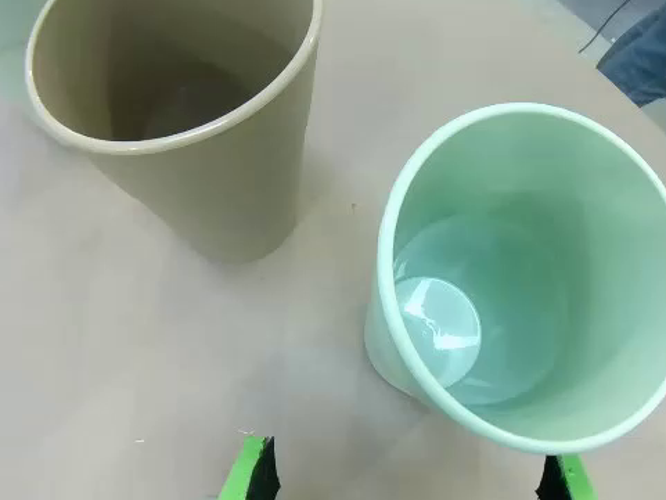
closer to camera (pixel (604, 25) vs the mint cup at pixel (536, 273)) ... mint cup at pixel (536, 273)
farther from camera (pixel (568, 430) vs pixel (182, 441)) ... pixel (182, 441)
pixel (233, 153) depth (from camera) (centimetres) ... 12.4
real distance the mint cup at pixel (536, 273) to pixel (233, 153) (centimetres) ... 12.8
pixel (546, 177) depth estimate (centimetres) ... 14.1
estimated depth of pixel (470, 366) (centimetres) ... 24.6
